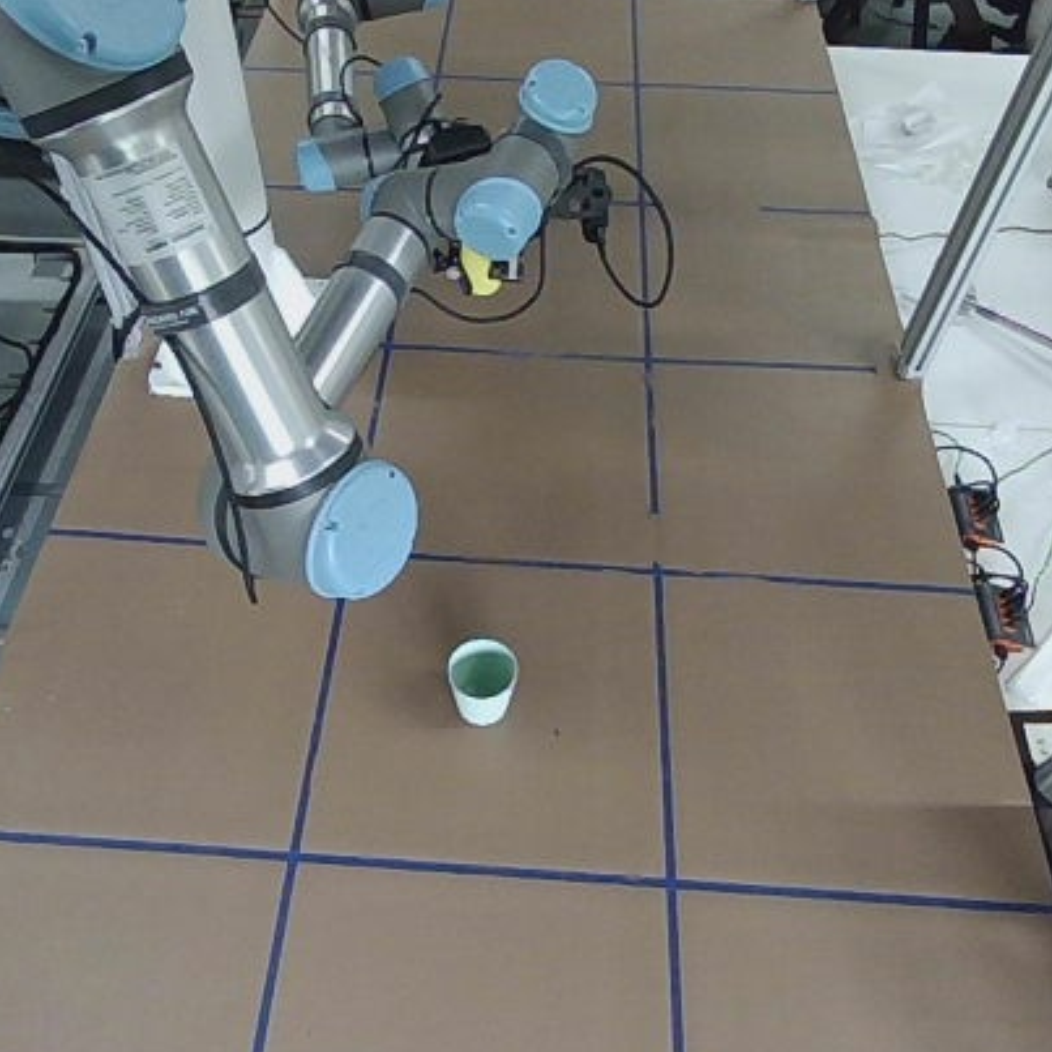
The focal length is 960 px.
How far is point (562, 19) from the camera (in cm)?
207.8
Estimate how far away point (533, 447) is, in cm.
135.8
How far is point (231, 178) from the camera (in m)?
1.210
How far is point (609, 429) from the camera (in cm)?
137.9
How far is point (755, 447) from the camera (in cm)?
136.5
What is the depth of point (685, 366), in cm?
145.8
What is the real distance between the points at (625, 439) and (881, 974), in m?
0.746
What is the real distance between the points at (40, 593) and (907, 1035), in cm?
109.3
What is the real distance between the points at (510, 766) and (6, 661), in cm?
61.4
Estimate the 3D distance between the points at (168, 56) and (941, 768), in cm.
101.4
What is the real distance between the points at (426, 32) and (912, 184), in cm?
105.4
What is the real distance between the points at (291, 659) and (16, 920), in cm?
39.5
